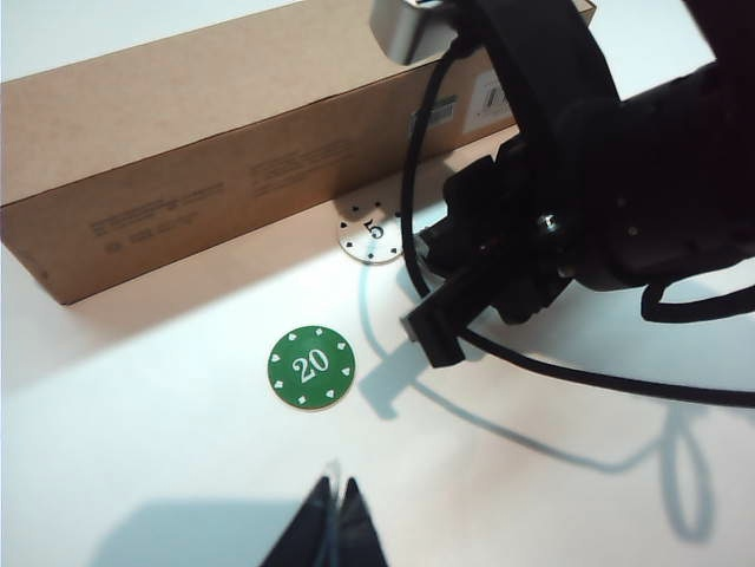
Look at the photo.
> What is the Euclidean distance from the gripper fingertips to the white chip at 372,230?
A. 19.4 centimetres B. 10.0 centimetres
A. 19.4 centimetres
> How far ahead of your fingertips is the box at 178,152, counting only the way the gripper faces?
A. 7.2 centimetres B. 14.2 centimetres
B. 14.2 centimetres
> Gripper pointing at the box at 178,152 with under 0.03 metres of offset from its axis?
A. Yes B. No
B. No
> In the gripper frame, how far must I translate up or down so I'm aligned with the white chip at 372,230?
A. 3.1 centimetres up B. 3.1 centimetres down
B. 3.1 centimetres down
